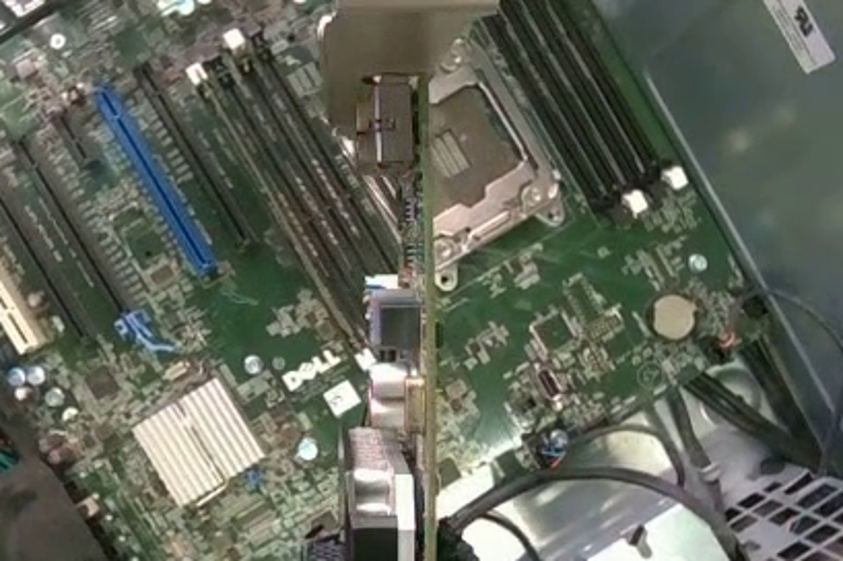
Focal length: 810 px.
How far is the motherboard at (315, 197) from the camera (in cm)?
35.8
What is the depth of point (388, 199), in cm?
35.7
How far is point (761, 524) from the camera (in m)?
0.35
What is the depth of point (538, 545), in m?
0.38
